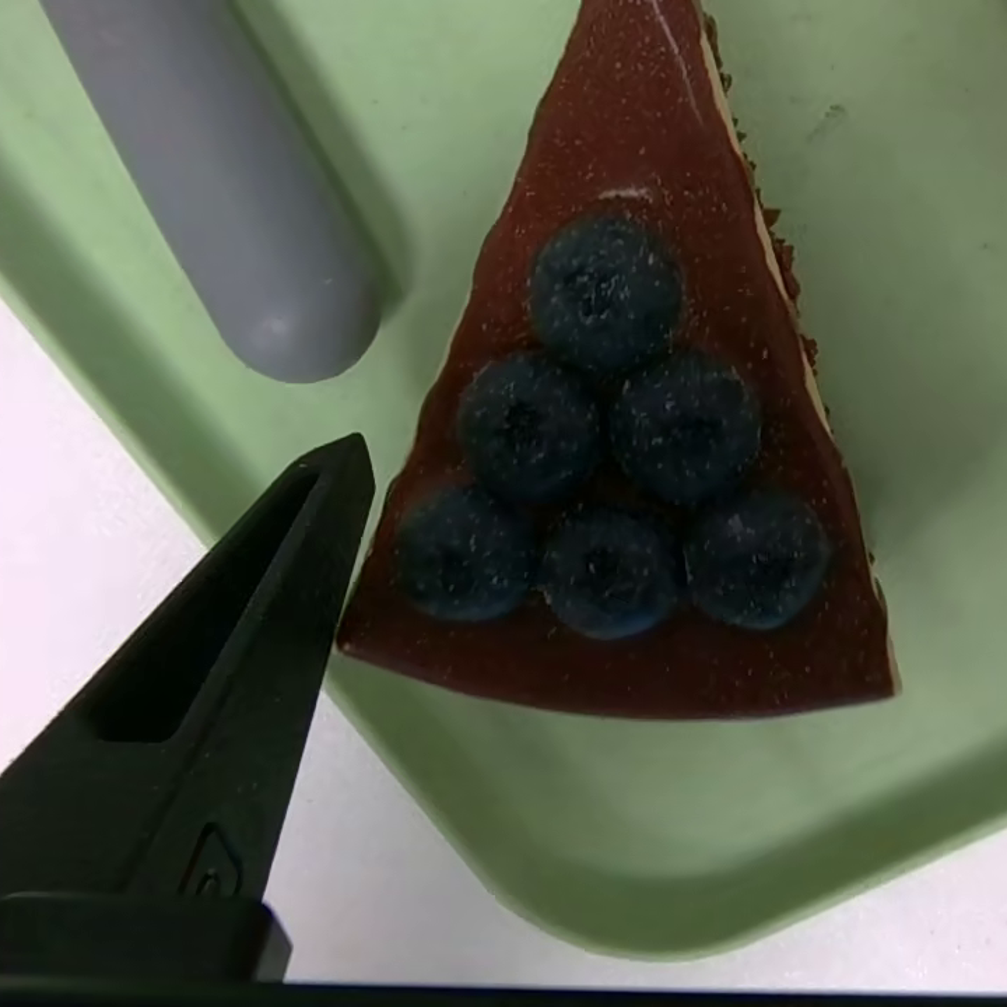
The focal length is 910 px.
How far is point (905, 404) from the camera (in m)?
0.143
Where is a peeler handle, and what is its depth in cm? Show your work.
Position in the image: (224, 183)
Edges: (148, 210), (305, 122)
Size in the image = √((305 - 148)² + (210 - 122)²) = 180 px
Real size ≈ 2.5 cm
Depth = focal length · real size / size in the image = 910 · 2.5 / 180 = 12.6 cm
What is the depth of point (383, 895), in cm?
17.6
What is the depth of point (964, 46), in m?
0.128
